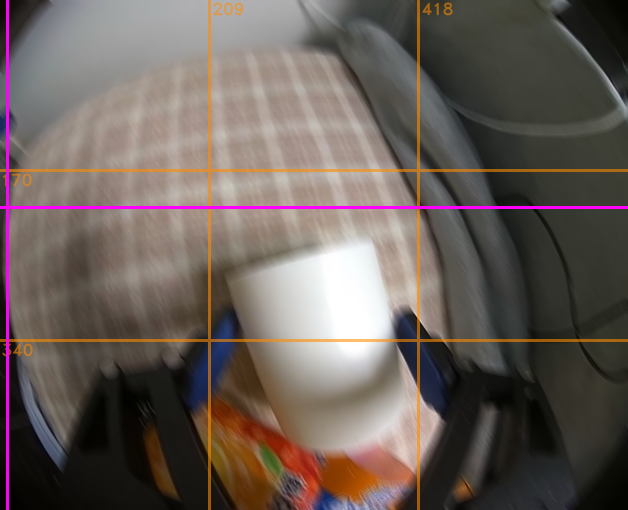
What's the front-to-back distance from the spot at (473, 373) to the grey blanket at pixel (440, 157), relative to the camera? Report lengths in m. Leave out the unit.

0.072

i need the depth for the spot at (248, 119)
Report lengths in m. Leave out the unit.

0.125

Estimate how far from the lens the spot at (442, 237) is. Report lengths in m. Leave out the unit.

0.135

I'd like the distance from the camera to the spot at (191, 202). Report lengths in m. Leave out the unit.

0.108

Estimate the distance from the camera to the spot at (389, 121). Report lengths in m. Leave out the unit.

0.146

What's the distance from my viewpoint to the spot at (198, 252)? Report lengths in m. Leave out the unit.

0.105

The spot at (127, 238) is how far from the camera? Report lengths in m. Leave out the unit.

0.097

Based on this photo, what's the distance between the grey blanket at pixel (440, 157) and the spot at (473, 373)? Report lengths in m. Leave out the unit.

0.126

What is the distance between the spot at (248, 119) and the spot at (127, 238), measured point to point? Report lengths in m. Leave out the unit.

0.095

